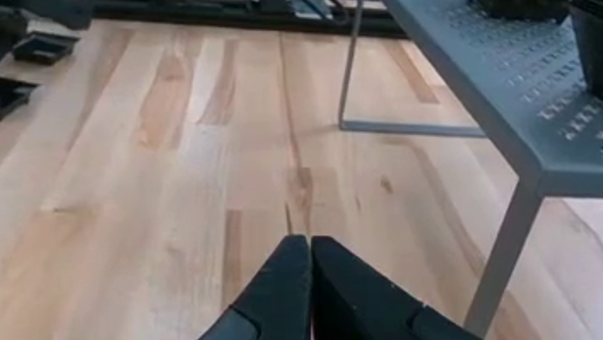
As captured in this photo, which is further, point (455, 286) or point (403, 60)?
point (403, 60)

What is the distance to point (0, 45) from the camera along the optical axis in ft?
1.579

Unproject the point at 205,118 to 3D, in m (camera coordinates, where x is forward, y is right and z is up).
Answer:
(0.516, -0.091, 0.048)

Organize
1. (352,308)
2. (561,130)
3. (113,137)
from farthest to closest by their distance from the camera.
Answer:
(113,137), (561,130), (352,308)

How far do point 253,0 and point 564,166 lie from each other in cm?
65.5

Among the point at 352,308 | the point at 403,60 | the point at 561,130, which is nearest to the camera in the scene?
the point at 352,308

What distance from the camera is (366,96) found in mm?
599

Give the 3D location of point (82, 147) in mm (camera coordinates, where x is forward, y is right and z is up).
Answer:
(450, -183, 19)

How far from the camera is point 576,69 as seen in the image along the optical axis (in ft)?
0.884

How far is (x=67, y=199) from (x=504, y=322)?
303 millimetres

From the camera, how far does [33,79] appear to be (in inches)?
21.69

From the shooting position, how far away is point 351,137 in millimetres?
518

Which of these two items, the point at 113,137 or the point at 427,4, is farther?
the point at 113,137

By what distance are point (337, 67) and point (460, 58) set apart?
1.301 ft

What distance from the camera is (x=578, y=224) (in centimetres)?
43.7

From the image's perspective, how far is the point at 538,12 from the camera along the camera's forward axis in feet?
1.098

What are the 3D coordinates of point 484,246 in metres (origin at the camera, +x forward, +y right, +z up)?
(0.398, 0.128, -0.054)

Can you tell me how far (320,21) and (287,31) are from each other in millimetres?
46

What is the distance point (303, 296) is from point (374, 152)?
1.394 ft

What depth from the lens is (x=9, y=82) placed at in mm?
510

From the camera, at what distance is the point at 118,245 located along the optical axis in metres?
0.353

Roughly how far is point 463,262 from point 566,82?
0.162 meters

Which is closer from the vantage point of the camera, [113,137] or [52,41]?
[113,137]
